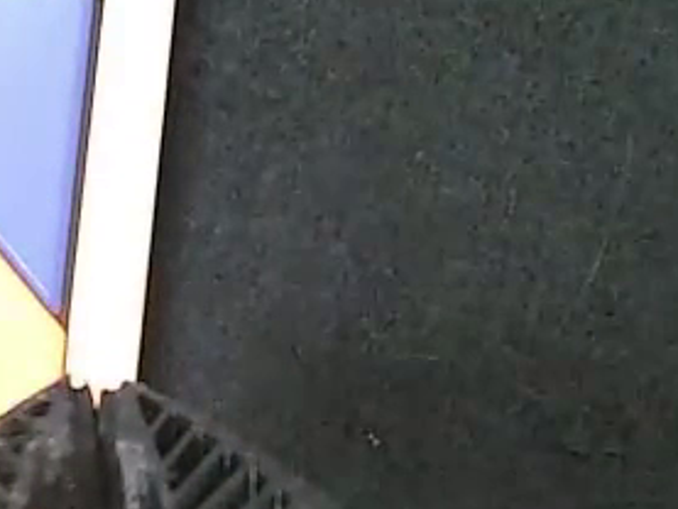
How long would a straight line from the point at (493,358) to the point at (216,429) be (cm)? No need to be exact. 7 cm or so.
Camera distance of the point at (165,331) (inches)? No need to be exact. 7 in.
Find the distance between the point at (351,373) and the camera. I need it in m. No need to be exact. 0.17 m or so.
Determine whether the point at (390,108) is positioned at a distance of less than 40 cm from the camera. Yes
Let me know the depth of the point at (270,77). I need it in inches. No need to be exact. Its depth is about 7 in.
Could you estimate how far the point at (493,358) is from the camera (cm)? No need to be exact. Maybe 18 cm.
